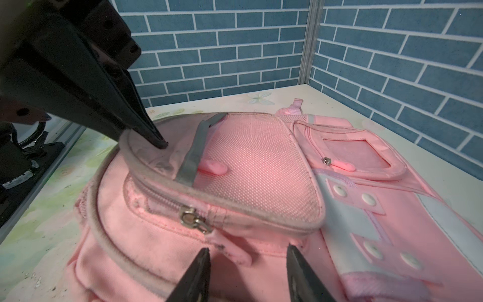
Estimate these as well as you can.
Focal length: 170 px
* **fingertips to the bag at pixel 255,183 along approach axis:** 5 cm
